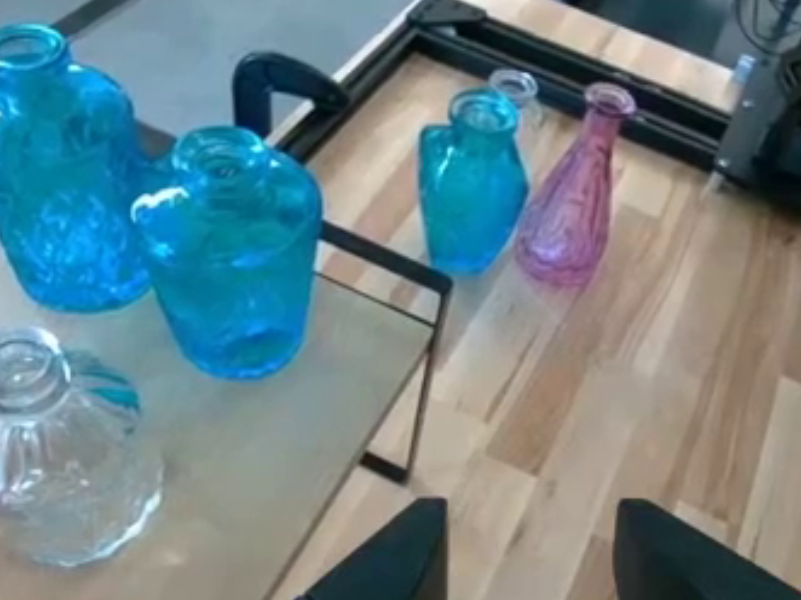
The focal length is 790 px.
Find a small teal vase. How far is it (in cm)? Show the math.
Position in the image: (228, 221)
Edge pixels: (144, 241), (314, 264)
Apparent size = sqrt((314 - 144)**2 + (264 - 241)**2) = 172 px
Physical size ~ 6.2 cm
Depth = focal length * physical size / apparent size = 790 * 6.2 / 172 = 28.5 cm
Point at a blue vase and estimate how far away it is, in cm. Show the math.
Position in the image: (44, 129)
Edge pixels: (4, 27), (120, 304)
Apparent size = sqrt((120 - 4)**2 + (304 - 27)**2) = 300 px
Physical size ~ 11.0 cm
Depth = focal length * physical size / apparent size = 790 * 11.0 / 300 = 29.0 cm
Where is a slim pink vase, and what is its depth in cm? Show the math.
Position in the image: (560, 235)
Edge pixels: (546, 282), (612, 84)
Apparent size = sqrt((612 - 546)**2 + (282 - 84)**2) = 209 px
Physical size ~ 14.9 cm
Depth = focal length * physical size / apparent size = 790 * 14.9 / 209 = 56.3 cm
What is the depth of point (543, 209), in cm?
57.3
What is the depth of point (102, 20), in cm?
210.5
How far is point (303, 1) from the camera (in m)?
2.314
